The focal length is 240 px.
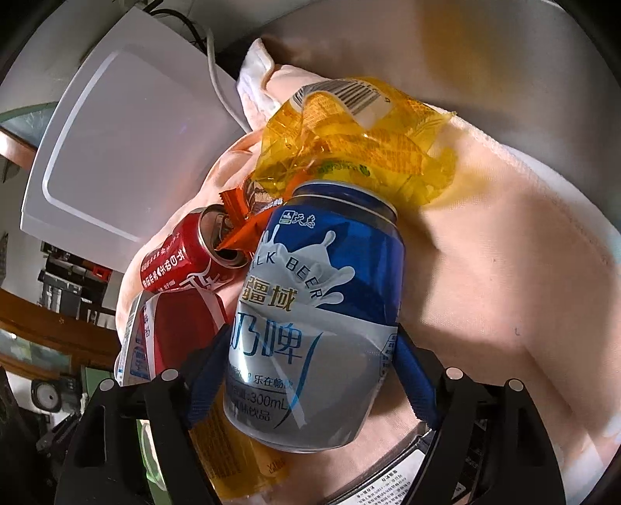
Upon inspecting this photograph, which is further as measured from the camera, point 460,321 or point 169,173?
point 169,173

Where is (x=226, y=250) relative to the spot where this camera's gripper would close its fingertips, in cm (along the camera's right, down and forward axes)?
(-6.1, -4.6, 3.4)

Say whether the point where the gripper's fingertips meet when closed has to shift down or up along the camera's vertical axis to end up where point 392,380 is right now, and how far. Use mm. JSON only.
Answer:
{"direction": "down", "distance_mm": 24}

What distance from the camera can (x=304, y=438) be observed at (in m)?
0.072

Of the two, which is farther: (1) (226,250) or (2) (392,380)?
(1) (226,250)

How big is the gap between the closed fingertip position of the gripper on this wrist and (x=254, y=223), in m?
0.070

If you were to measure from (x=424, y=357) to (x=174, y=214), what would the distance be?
266 millimetres

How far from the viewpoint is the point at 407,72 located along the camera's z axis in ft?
0.347

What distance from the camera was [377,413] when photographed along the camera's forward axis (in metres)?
0.106

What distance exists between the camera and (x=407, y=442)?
90 mm

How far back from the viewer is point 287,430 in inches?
2.87

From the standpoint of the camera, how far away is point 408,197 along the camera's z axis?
109 millimetres

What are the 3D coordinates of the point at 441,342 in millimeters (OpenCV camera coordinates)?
(66, 39, 102)

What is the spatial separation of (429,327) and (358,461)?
8.7 cm

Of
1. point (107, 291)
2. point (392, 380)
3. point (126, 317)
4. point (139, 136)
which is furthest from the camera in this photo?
point (107, 291)

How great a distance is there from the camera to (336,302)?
0.085 m

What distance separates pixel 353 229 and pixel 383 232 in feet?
0.046

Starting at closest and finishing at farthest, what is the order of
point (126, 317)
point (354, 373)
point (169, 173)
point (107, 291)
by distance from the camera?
point (354, 373) → point (169, 173) → point (126, 317) → point (107, 291)

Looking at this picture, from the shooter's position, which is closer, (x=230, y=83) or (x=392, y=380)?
(x=392, y=380)

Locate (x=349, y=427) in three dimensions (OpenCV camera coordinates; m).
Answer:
(0.016, 0.066, 0.079)

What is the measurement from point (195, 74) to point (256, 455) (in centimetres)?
32.5

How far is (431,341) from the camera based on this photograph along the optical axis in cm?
10.5

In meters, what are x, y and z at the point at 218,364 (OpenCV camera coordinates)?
(-0.039, 0.043, 0.090)

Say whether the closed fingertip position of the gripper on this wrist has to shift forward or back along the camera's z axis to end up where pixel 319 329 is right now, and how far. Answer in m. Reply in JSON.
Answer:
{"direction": "back", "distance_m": 0.047}

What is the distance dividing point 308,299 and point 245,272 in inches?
4.67

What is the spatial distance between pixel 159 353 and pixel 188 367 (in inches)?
2.30

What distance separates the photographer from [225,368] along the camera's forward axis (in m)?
0.094
